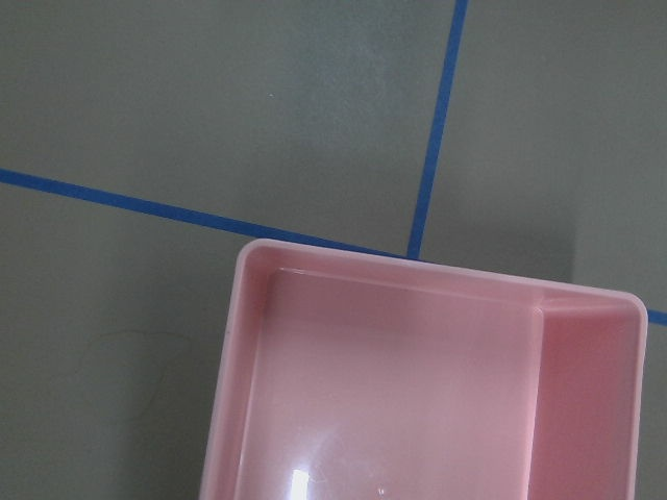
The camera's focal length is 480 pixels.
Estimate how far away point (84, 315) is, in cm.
36.4
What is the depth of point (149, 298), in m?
0.368
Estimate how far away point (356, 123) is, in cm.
39.1
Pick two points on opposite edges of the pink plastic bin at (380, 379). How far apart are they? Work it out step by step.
Physical size: about 24.6 cm
Opposite edges: (221, 369), (639, 401)
Apparent size = sqrt((639 - 221)^2 + (401 - 369)^2) = 419 px
